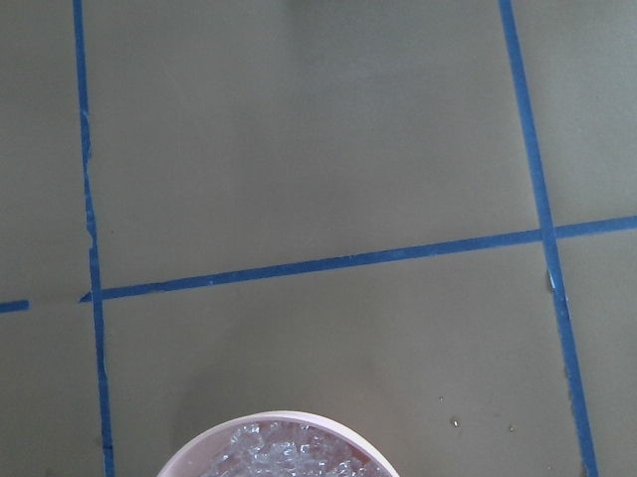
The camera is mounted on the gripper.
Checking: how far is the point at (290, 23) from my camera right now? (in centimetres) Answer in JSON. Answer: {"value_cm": 42.6}
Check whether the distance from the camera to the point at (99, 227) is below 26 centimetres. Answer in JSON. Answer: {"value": false}
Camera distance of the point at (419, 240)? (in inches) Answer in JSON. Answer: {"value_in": 15.4}
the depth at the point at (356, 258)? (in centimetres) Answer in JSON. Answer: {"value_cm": 39.9}
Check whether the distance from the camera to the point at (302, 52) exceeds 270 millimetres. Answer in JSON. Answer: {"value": true}
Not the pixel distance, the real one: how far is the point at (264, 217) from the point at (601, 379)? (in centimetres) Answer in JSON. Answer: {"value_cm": 30.6}
